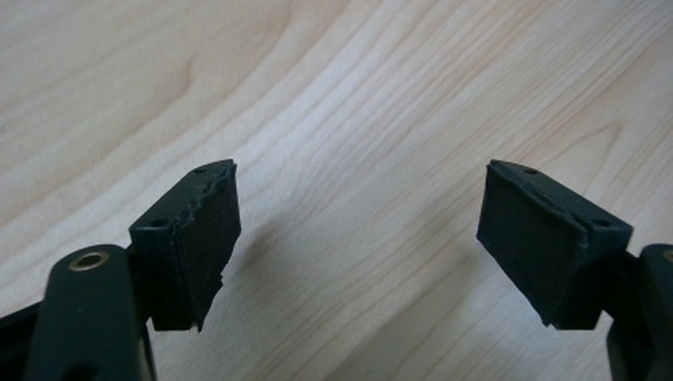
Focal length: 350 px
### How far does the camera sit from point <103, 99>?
It's about 135 millimetres away.

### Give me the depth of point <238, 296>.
About 106 millimetres from the camera.

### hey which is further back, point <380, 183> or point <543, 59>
The farther one is point <543, 59>.

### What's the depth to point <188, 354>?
Looks like 100 millimetres.

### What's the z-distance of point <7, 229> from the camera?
It's about 114 millimetres away.

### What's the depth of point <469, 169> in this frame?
Looks like 122 millimetres.

